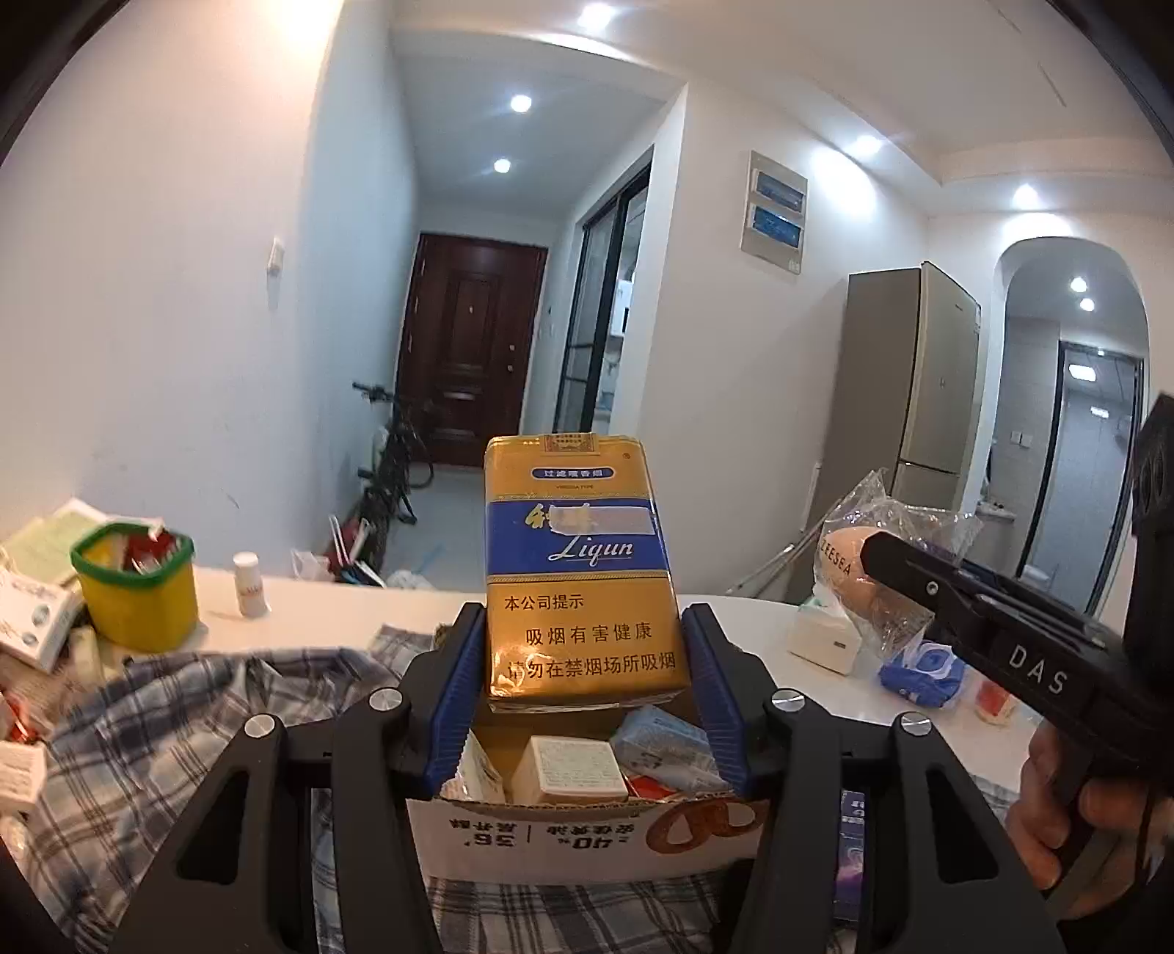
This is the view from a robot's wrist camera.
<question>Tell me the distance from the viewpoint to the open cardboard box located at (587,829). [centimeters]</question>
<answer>around 16.6 centimeters</answer>
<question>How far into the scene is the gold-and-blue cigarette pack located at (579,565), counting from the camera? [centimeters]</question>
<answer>around 12.2 centimeters</answer>
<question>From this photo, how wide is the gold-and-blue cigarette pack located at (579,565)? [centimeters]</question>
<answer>around 5.0 centimeters</answer>
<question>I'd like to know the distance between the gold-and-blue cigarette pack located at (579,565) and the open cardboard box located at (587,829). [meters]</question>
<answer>around 0.141 meters</answer>
